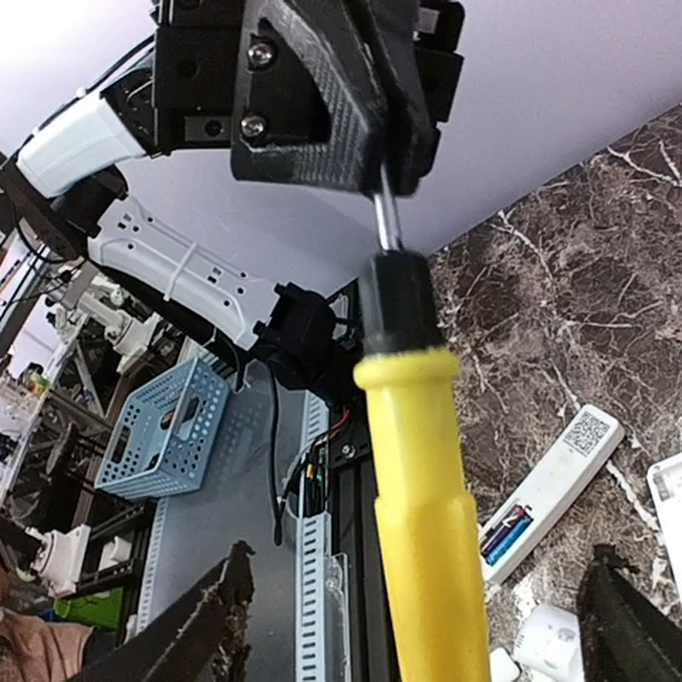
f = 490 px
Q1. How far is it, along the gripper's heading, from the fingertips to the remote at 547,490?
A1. 187 mm

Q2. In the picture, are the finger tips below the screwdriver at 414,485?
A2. Yes

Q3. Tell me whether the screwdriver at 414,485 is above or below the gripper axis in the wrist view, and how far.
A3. Up 31 mm

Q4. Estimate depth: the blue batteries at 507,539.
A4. 323 mm

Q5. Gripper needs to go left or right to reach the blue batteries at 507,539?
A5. Right

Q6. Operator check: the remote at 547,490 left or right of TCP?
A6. Right

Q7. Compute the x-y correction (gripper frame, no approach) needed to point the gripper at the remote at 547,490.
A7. Right 95 mm and down 148 mm

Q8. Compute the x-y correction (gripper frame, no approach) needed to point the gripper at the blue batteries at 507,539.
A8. Right 67 mm and down 179 mm

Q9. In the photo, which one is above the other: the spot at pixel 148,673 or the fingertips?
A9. The fingertips

